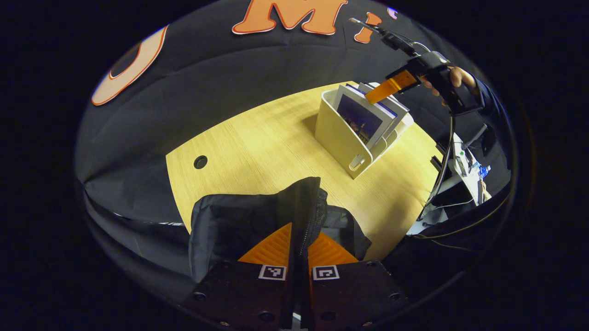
Operator: Let me know the depth of the schoolbag @ (x=257, y=220).
(a) 12.9 inches (b) 25.0 inches (c) 94.0 inches (d) 48.5 inches
Robot: (a) 12.9 inches
Operator: Hey, which is nearer the camera, the point at (x=256, y=258) or the bookshelf @ (x=354, y=138)?
(a) the bookshelf @ (x=354, y=138) (b) the point at (x=256, y=258)
Robot: (b) the point at (x=256, y=258)
Operator: How far off is the point at (x=215, y=200) from whoever took this picture?
(a) 28.5 inches (b) 13.3 inches (c) 19.4 inches (d) 41.6 inches
Robot: (b) 13.3 inches
